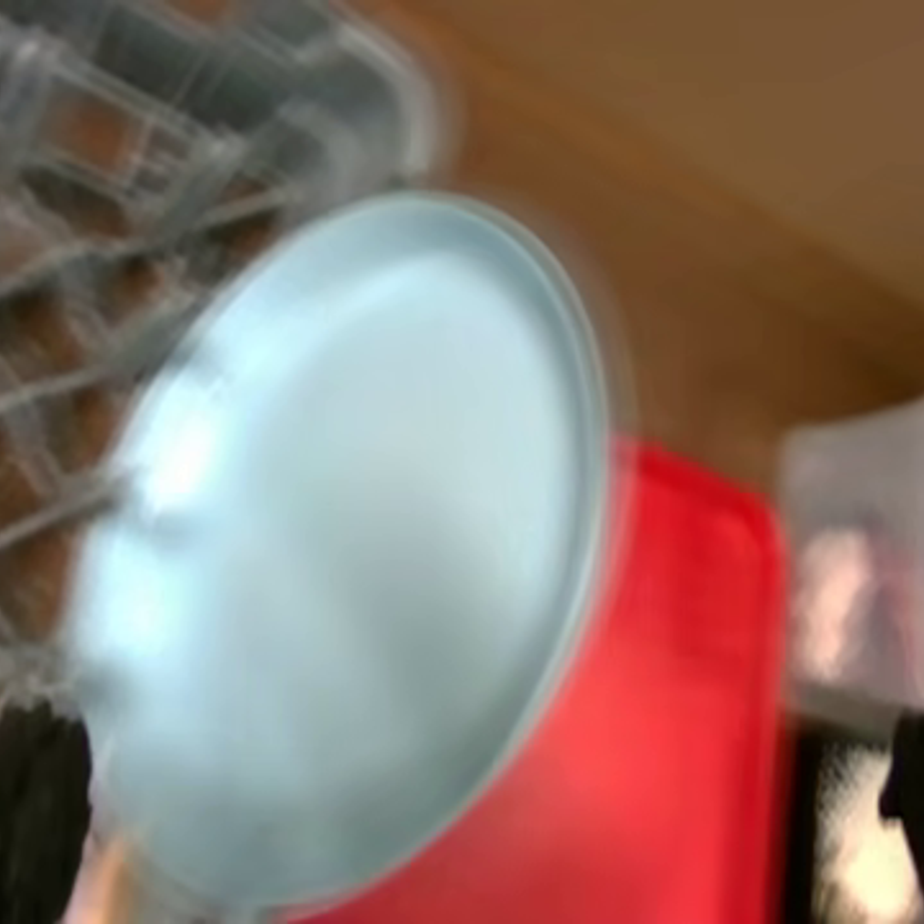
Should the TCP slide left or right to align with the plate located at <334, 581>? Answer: Left
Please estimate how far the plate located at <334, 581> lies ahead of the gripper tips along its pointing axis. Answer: 4.7 in
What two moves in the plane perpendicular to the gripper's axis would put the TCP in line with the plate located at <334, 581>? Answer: Left 1.7 in, down 2.2 in
